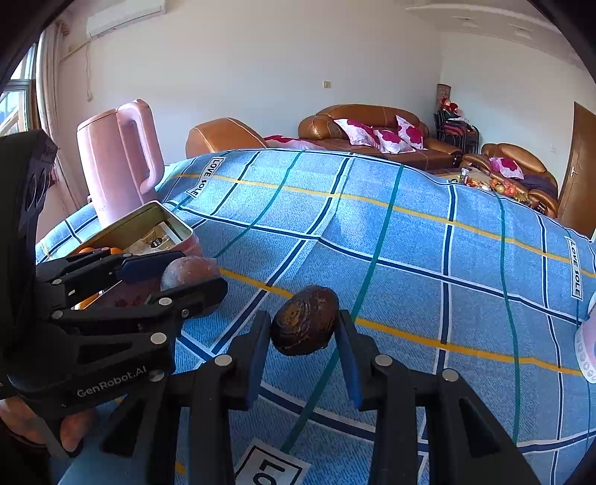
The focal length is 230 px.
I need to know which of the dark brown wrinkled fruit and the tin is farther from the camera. The tin lies farther out.
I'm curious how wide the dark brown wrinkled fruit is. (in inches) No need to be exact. Around 1 inch, I'd say.
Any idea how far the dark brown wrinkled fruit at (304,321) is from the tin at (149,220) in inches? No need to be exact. Close to 11 inches.
